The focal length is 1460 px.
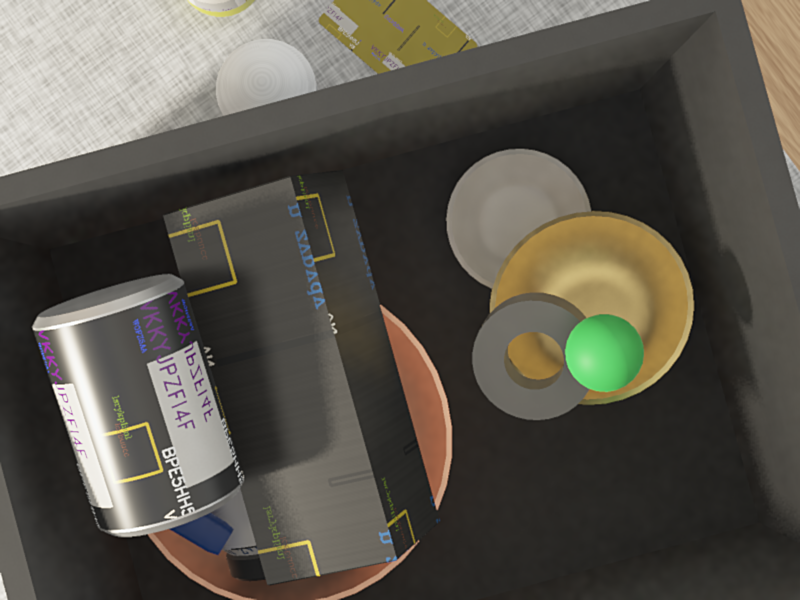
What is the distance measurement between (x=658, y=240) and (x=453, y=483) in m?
0.197

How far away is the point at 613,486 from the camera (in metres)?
0.891

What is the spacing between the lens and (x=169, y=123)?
0.899m

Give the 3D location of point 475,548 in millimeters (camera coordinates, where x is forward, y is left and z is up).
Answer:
(890, -46, -151)

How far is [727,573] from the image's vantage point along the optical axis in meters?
0.776

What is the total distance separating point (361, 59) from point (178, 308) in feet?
0.898

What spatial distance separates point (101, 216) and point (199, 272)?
0.112 m

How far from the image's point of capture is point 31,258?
2.765 feet

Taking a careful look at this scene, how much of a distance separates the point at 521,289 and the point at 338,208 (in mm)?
143

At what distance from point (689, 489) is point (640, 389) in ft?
0.417

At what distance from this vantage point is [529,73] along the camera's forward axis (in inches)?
28.13

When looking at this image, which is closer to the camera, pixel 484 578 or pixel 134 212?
pixel 134 212

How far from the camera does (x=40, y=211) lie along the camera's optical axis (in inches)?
28.77

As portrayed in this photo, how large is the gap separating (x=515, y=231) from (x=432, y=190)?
2.23 inches

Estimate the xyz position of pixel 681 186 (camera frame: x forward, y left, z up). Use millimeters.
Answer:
(853, -164, 66)

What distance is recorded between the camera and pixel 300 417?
0.718 m

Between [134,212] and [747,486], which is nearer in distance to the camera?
[134,212]

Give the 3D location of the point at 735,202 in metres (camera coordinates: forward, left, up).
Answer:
(0.738, -0.169, 0.049)

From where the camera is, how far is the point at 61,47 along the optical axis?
901mm

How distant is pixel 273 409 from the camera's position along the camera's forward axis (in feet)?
2.368
